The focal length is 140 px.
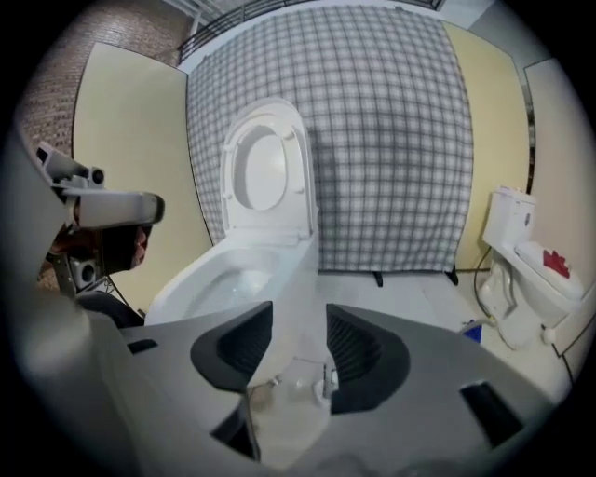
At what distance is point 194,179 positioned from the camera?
985mm

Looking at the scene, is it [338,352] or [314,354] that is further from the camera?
[314,354]

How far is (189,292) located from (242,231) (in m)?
0.297

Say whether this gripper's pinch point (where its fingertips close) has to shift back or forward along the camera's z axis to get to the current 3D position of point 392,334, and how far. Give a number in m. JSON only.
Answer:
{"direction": "back", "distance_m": 0.051}

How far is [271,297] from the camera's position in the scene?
27.4cm

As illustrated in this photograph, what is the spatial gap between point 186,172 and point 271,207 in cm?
102.5

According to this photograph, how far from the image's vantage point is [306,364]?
1.530 feet

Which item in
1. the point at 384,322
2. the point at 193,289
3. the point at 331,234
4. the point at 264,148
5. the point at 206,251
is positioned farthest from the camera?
the point at 206,251

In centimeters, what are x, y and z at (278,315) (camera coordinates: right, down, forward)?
(-4.6, 17.4, 28.8)

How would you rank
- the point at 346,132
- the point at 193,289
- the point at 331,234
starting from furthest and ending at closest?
the point at 331,234, the point at 346,132, the point at 193,289

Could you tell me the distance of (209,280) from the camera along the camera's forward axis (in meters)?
0.424

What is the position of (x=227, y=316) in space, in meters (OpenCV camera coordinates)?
(-0.042, 0.047, 0.071)

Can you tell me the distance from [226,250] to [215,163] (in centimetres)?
72.6

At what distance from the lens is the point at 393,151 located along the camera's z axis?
52.0cm

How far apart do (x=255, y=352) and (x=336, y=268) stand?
2.769ft

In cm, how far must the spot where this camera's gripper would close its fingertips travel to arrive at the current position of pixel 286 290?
21.8

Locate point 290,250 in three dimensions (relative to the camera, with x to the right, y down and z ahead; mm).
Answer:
(-30, 41, 440)

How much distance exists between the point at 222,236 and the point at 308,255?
943mm

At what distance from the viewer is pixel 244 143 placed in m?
0.468

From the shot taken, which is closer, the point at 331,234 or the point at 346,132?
the point at 346,132

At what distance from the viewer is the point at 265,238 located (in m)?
0.503

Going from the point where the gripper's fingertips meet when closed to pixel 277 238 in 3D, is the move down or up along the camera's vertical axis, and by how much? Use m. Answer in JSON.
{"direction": "up", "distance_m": 0.047}

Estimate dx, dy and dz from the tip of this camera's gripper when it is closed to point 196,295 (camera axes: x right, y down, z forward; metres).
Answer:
(-0.315, 0.131, 0.259)

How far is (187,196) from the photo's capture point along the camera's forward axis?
0.953 metres

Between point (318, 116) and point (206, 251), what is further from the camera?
point (206, 251)

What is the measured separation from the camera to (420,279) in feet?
2.378

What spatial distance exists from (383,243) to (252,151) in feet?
2.630
